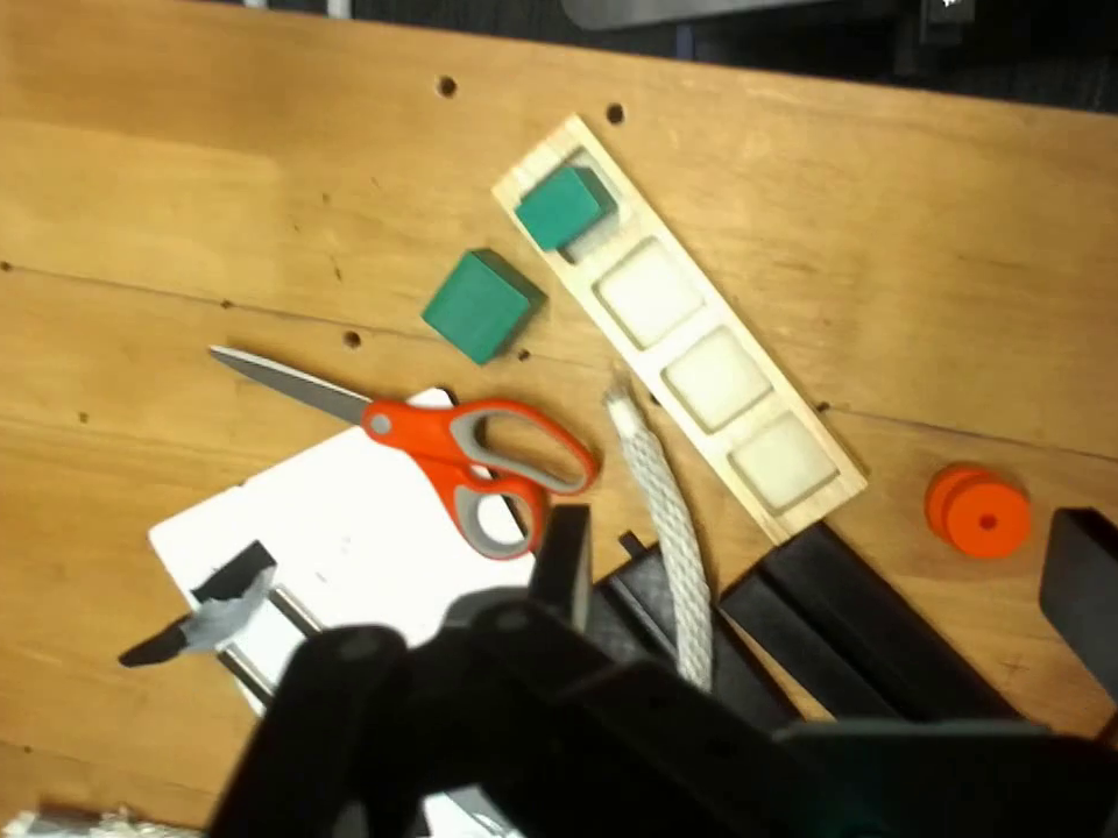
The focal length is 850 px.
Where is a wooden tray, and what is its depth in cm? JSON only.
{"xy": [686, 332], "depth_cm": 39.7}
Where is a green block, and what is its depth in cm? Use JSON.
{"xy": [563, 207], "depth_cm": 37.3}
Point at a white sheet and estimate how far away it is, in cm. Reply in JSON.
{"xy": [367, 512], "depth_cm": 45.6}
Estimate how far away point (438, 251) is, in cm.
41.6
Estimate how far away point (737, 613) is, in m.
0.424
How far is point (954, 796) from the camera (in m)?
0.086
